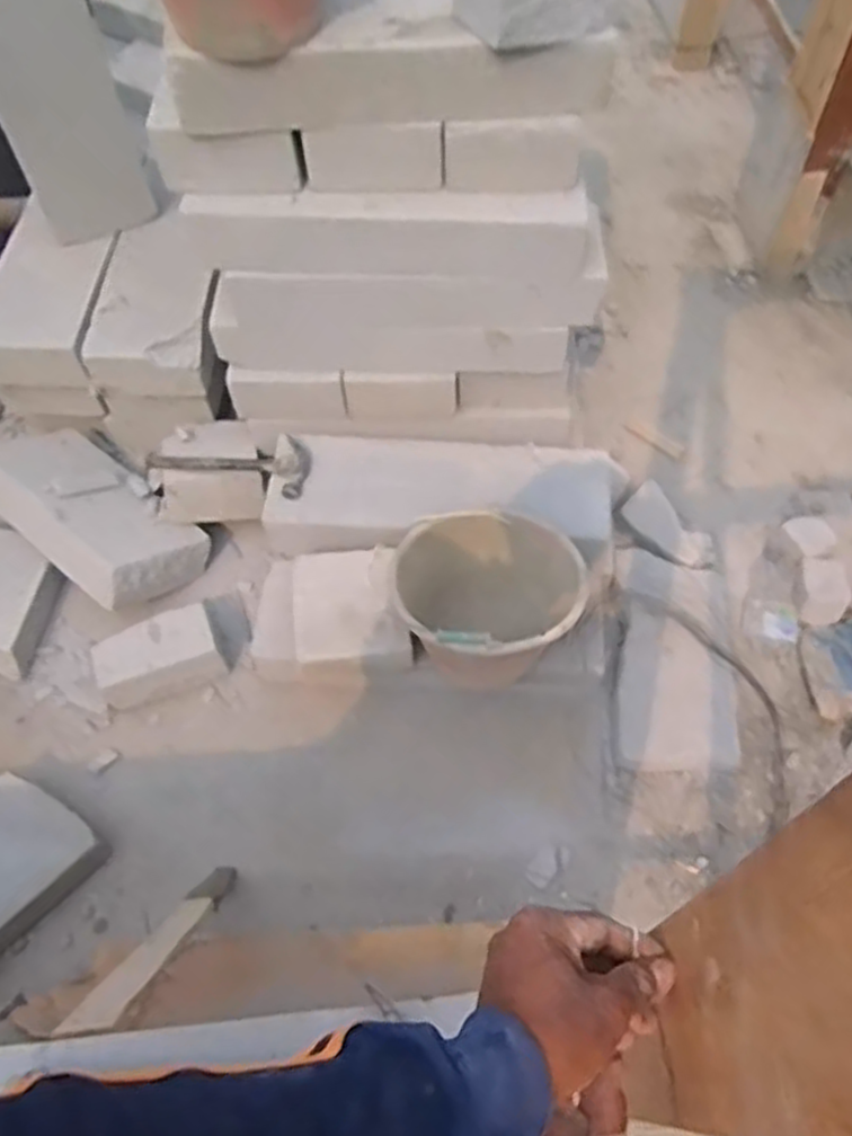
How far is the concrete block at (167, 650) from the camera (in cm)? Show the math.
Edges: (96, 682), (215, 636)
Actual span ≈ 22.4 cm
Apparent span = √((215 - 96)² + (682 - 636)²) = 128 px
Focal length ≈ 830 px
Depth = focal length · actual span / apparent span = 830 · 22.4 / 128 = 145.2 cm
